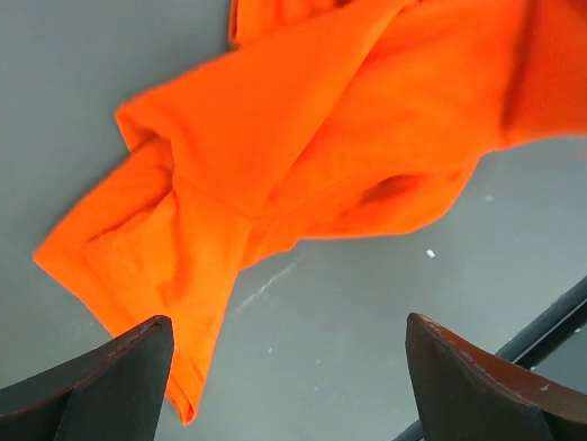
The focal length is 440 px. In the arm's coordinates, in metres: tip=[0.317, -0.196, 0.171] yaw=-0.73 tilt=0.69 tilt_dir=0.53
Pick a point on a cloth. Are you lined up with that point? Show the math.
Cloth: at (348, 119)
Spot straight below the gripper: (241, 259)
Offset right in the picture ≈ 0.065 m
Offset up in the picture ≈ 0.080 m
Picture right, in the arm's axes = (cos(yaw), sin(yaw)) = (cos(-0.73), sin(-0.73)) = (0.745, -0.667)
Picture up, in the arm's axes = (-sin(yaw), cos(yaw)) = (0.667, 0.745)
Move = offset right · picture right + offset up · picture up = 0.065 · (0.745, -0.667) + 0.080 · (0.667, 0.745) = (0.102, 0.016) m
Goal = tip + move = (0.317, -0.196) + (0.102, 0.016) = (0.419, -0.180) m
Length of the move = √(0.102² + 0.016²) = 0.103 m
Lined up (within 0.02 m)? 0.103 ≥ 0.02, so no
